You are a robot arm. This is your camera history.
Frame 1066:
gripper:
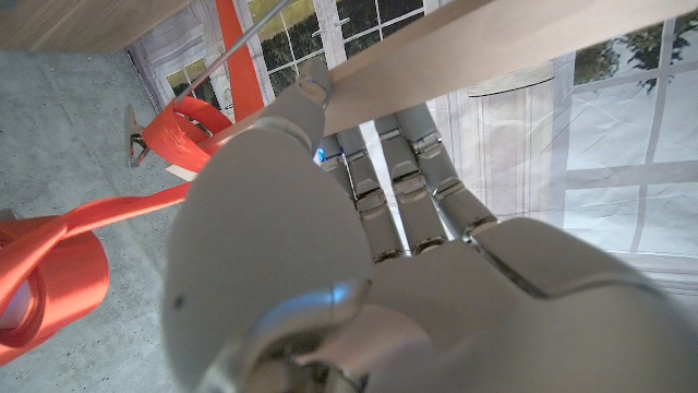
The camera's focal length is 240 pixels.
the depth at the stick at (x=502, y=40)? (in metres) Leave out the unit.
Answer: 0.093
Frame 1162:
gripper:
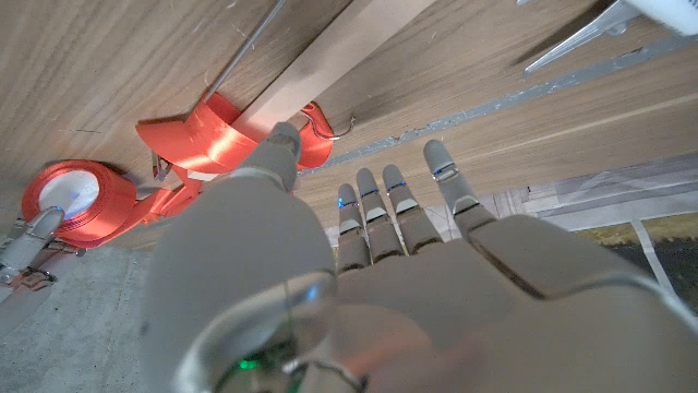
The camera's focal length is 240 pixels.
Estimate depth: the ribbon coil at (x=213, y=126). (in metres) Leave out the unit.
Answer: 0.217
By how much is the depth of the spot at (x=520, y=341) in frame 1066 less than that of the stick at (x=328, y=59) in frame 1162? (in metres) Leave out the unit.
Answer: 0.141
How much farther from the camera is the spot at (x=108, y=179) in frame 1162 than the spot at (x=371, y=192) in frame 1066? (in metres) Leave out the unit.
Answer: 0.172
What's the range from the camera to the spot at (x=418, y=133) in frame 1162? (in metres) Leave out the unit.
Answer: 0.280
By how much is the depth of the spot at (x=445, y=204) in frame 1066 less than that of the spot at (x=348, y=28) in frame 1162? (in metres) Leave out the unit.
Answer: 0.055
